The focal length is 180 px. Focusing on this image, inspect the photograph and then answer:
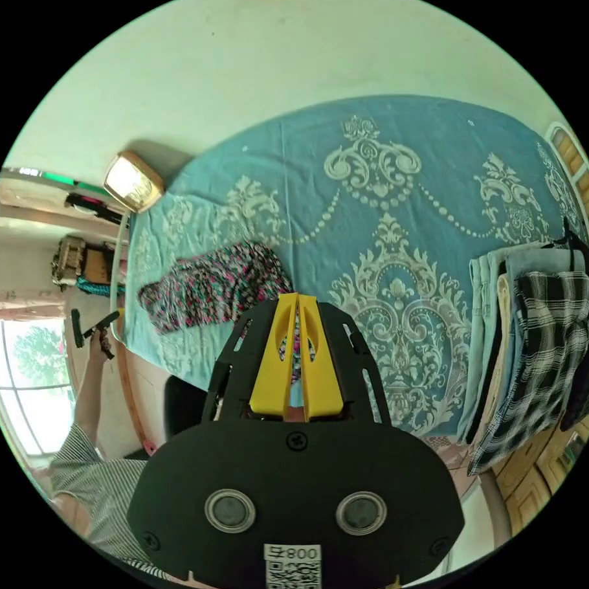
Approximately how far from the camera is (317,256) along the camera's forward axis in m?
0.492

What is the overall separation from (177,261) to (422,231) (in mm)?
953

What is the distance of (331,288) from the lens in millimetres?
470

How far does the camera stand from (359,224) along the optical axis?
448 mm

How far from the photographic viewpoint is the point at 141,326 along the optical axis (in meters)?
0.912

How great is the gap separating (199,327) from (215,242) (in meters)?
0.347

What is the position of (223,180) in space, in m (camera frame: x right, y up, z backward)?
(-0.309, 0.498, -0.672)

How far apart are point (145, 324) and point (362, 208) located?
1.255 metres

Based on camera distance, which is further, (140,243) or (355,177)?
(140,243)

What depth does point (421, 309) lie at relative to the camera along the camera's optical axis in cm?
37.5

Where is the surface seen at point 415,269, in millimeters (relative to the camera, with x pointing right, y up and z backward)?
(296, 64, -385)

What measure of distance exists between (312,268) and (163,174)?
1261 millimetres

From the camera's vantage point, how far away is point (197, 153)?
0.782 metres

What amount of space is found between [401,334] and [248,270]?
0.468m

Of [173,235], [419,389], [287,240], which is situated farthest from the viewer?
[173,235]

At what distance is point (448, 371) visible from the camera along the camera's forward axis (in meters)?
0.327

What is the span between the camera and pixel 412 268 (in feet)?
1.271

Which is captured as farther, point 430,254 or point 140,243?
point 140,243

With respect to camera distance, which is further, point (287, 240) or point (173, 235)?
point (173, 235)

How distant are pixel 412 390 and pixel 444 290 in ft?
0.858

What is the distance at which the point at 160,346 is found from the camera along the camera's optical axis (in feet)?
2.633

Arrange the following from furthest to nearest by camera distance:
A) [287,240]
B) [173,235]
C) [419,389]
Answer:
[173,235] > [287,240] > [419,389]

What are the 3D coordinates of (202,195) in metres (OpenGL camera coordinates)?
(-0.435, 0.469, -0.724)
